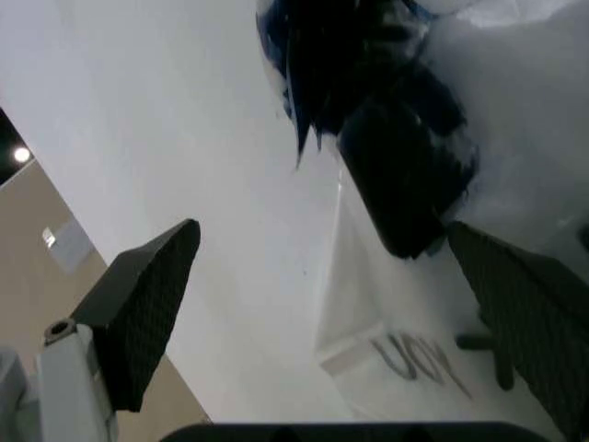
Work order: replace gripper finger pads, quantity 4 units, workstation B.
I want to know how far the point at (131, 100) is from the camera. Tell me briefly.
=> Close to 32.2 cm.
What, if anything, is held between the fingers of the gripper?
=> Nothing appears to be gripped between the fingers.
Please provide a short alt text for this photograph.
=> A robot gripper is positioned above a white surface on which a crumpled white plastic bag with dark printing lies.
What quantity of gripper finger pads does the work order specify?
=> The work order specifies 4 units.
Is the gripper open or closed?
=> It is open.
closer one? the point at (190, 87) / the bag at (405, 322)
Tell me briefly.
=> The bag at (405, 322) is closer to the camera.
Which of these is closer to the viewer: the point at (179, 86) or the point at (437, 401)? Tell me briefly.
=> Going with the point at (437, 401).
